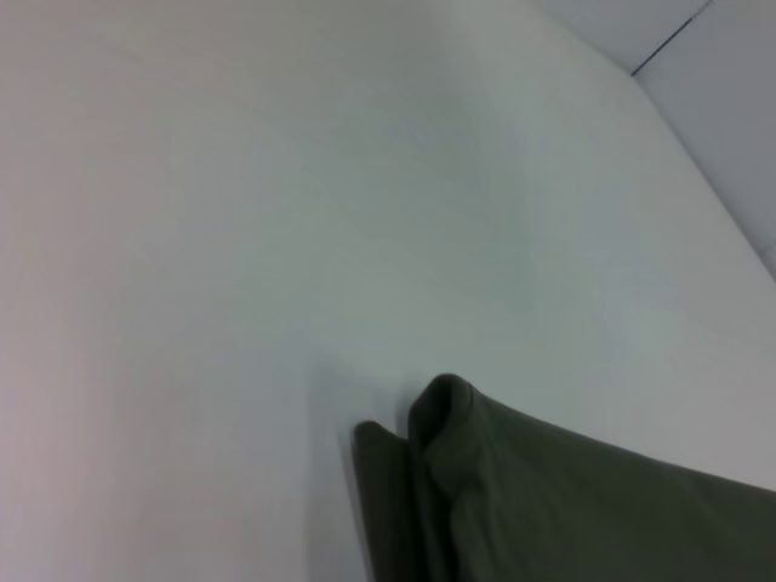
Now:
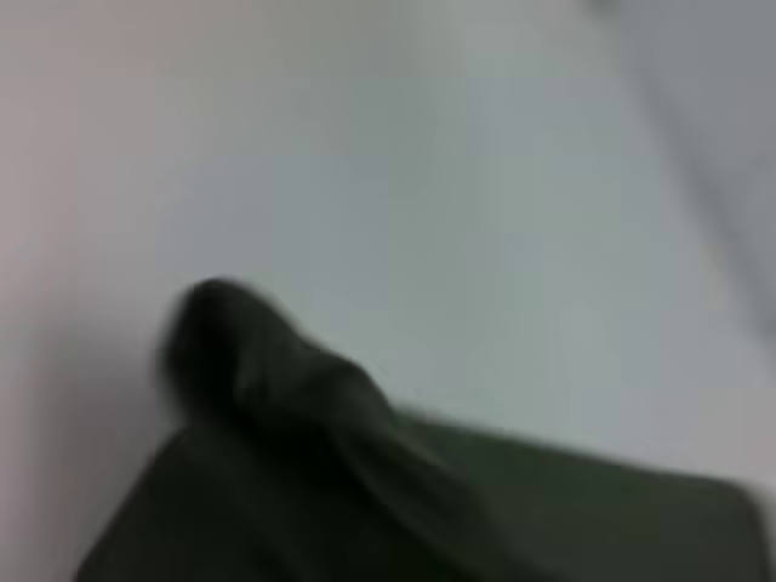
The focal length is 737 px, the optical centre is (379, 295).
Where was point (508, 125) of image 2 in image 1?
[530, 178]
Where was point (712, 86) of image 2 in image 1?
[721, 149]
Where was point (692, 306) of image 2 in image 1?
[714, 353]
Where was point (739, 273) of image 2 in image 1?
[757, 325]
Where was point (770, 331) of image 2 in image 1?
out of view
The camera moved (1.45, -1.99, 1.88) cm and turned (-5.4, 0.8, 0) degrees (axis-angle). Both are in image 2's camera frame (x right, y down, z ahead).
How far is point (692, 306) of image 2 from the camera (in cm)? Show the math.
In image 1: (714, 353)
Lens distortion: small
Without the rotation = (714, 353) rotated by (5.4, -0.8, 0) degrees = (701, 283)
Shift in y = 283 − 306 = -23 px
Pixels from centre = 283 − 295 = -12 px
Depth = (focal length × move down − pixels from centre × move ahead) / shift = (737 × (-1.99) − (-12) × 1.88) / (-23) = (-1466.63 − (-22.56)) / (-23) = -1444.07 / (-23) = 62.8 cm
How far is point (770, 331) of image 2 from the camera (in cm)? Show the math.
In image 1: out of view, so can't triangulate
Depth by eye ≈ 72.8 cm
